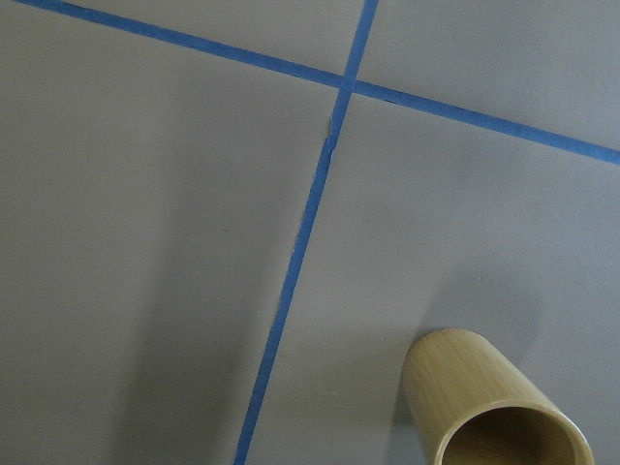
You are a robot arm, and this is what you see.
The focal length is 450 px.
pixel (460, 250) camera depth ... 35.7 cm
pixel (344, 385) camera depth ... 36.8 cm
pixel (259, 336) camera depth ... 36.9 cm
pixel (464, 20) camera depth ... 34.7 cm
pixel (465, 142) camera depth ... 35.2 cm
pixel (554, 190) camera depth ... 35.0 cm
pixel (500, 267) observed depth ... 35.6 cm
est. distance pixel (460, 250) to pixel (500, 267) ... 3.4 cm
